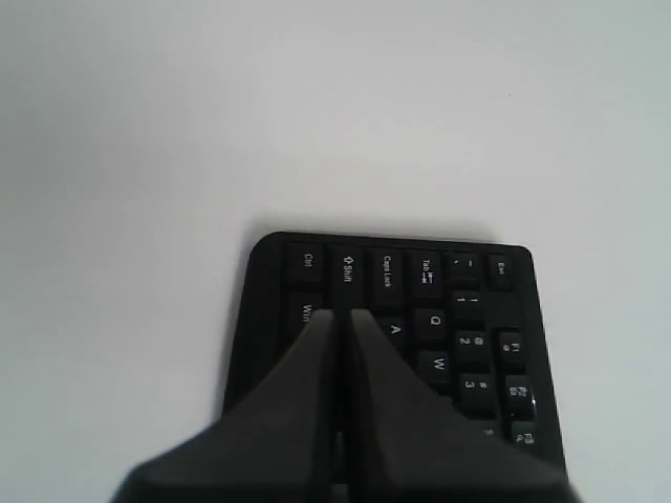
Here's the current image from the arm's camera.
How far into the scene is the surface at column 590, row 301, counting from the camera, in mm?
Close to 279 millimeters.

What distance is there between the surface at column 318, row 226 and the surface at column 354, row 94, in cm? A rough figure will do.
9 centimeters or so.

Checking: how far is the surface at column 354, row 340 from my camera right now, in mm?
100 millimeters or so.

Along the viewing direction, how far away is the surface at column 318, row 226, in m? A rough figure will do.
Estimated at 0.27 meters.

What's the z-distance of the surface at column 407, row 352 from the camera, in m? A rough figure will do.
Roughly 0.23 meters.

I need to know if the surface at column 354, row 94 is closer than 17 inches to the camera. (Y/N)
Y

